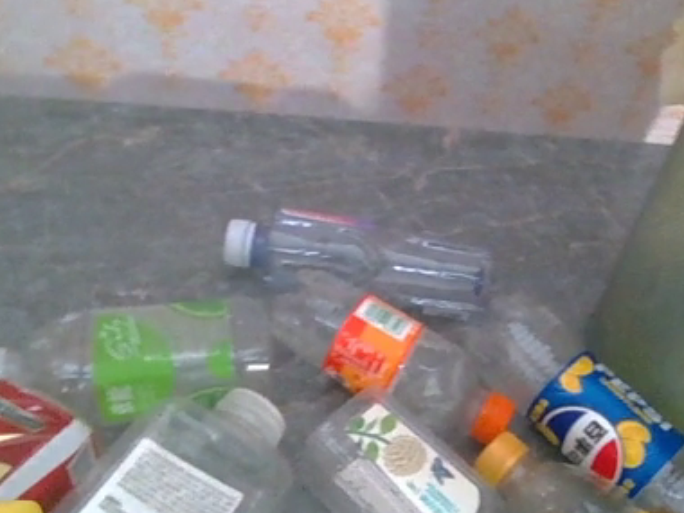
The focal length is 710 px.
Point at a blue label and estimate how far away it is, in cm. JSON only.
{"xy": [602, 425], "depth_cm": 40.0}
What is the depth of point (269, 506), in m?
0.34
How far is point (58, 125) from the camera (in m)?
0.58
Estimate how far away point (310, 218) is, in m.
0.48
